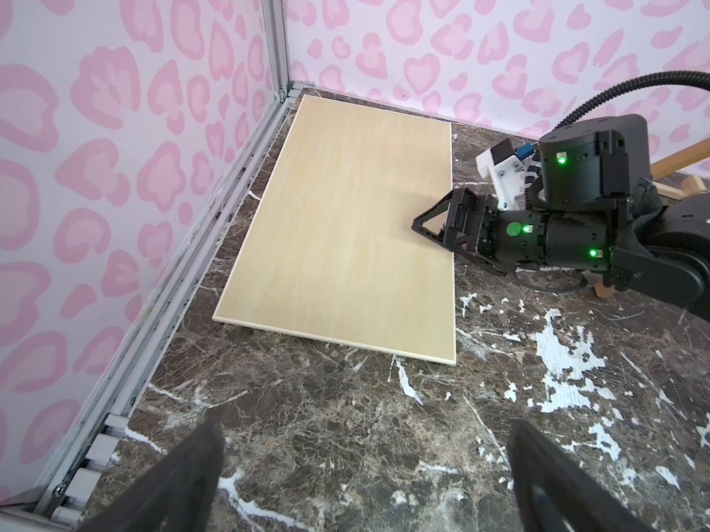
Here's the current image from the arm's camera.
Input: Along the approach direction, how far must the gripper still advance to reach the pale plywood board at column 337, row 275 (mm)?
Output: roughly 299mm
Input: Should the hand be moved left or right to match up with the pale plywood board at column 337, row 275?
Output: left
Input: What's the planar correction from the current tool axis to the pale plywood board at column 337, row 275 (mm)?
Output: left: 38mm and down: 110mm
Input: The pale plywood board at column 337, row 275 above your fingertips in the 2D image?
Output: yes
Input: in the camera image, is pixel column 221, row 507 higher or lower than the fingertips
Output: lower
